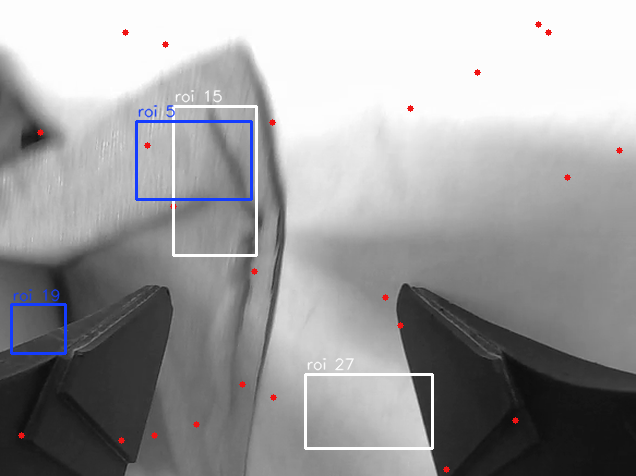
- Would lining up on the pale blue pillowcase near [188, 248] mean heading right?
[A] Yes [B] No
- B
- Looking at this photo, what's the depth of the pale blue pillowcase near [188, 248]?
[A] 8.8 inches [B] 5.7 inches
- A
